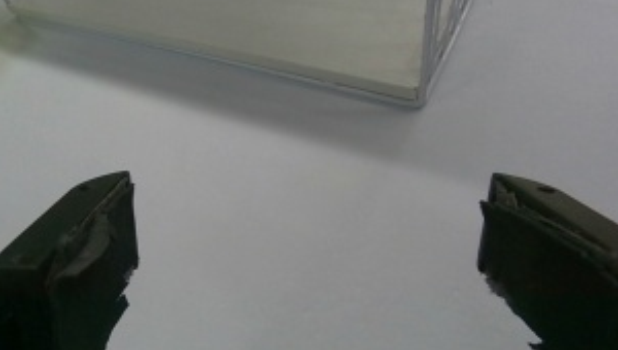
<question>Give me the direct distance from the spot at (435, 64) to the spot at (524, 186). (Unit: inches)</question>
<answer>7.9 in</answer>
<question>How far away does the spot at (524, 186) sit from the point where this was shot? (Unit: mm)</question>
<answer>92 mm</answer>
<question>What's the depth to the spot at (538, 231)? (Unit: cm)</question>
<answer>8.1 cm</answer>
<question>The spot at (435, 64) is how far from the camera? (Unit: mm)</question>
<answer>278 mm</answer>
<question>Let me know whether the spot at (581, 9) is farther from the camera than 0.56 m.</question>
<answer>Nope</answer>
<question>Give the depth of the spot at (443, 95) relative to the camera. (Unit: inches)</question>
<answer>10.9 in</answer>
